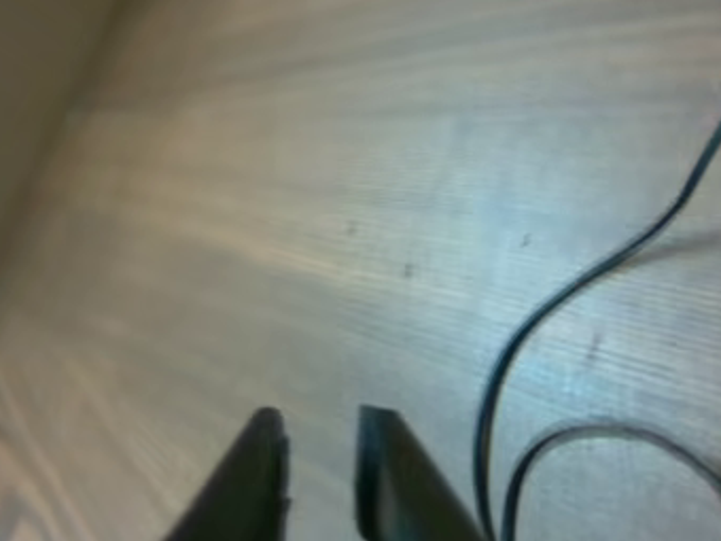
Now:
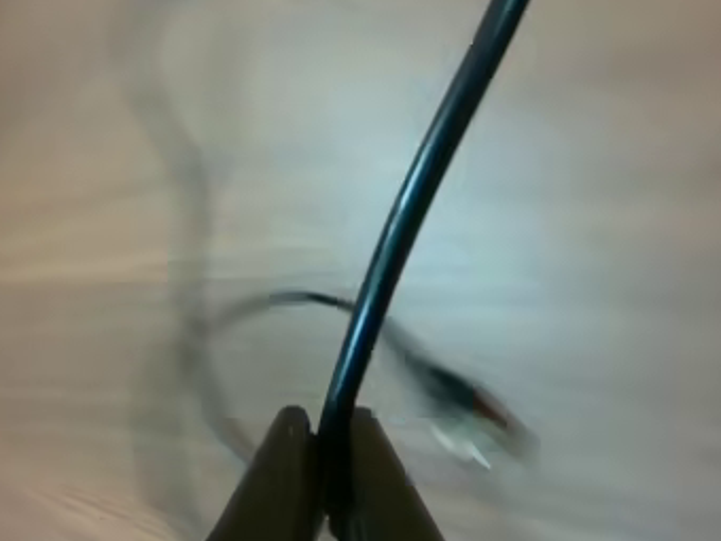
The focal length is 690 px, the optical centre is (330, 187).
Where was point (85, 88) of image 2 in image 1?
[355, 78]
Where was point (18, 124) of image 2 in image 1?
[254, 85]
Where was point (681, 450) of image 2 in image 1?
out of view
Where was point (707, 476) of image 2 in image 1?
out of view
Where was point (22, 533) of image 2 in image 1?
[113, 497]
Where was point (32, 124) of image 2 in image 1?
[273, 91]
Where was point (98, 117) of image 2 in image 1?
[362, 113]
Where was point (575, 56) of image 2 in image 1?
out of view
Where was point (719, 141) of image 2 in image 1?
out of view
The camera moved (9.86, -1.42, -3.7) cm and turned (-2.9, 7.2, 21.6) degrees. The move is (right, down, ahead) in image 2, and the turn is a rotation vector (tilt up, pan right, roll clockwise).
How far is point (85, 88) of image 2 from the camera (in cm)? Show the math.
Match in image 1: (355, 78)
Lens distortion: small
With the camera's turn undone = (355, 78) rotated by (2.9, -7.2, -21.6) degrees = (221, 57)
Shift in x = 221 − 85 = 136 px
Pixels from centre = 221 − 330 = -109 px
Depth = (focal length × move right − pixels from centre × move ahead) ÷ shift = (690 × 9.86 − (-109) × (-3.7)) ÷ 136 = (6803.4 − 403.3) ÷ 136 = 6400.1 ÷ 136 = 47.1 cm
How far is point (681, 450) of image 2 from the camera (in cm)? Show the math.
Match in image 1: out of view, so can't triangulate
Depth ≈ 18.6 cm
